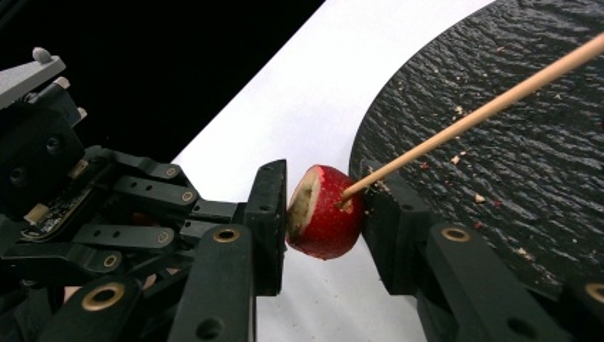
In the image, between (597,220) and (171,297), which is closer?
(171,297)

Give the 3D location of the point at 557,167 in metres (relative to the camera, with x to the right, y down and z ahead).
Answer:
(0.110, -0.001, 0.132)

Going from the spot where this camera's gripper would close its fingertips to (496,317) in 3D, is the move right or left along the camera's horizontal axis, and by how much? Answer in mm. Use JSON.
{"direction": "right", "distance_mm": 20}

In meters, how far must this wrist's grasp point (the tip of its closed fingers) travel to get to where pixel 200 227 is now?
0.059

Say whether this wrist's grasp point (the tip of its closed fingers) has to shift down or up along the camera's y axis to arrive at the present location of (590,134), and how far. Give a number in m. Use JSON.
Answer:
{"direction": "up", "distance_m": 0.022}

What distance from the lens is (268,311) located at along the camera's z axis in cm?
19.5

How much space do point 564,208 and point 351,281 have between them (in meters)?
0.103

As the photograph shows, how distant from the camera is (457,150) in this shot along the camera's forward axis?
0.167m

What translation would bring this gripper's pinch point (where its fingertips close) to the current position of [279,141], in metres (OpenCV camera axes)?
(-0.031, -0.036, 0.206)

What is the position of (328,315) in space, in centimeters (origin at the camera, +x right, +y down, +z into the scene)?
(1.5, 7.9, 16.8)

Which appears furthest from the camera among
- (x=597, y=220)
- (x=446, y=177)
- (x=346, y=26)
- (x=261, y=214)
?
(x=346, y=26)

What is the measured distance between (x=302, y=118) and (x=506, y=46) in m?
0.181

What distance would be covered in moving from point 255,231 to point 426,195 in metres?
0.115

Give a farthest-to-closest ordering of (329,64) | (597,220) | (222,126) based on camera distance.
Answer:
(222,126)
(329,64)
(597,220)

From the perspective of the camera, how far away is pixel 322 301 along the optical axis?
0.176 meters

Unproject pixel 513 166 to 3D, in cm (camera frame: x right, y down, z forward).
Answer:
(9.9, -0.2, 14.3)

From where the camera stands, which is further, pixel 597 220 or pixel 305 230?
pixel 597 220

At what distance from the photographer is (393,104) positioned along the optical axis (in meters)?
0.208

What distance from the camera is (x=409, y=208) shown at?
74 mm

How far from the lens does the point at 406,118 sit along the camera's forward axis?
0.651ft

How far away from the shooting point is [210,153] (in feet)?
1.376

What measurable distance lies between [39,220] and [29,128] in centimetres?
4.2

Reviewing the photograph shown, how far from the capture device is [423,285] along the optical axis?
2.74 inches

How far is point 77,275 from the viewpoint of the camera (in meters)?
0.133

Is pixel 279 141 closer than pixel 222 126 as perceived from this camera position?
Yes

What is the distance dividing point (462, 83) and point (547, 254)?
115 mm

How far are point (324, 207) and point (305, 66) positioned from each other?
0.339m
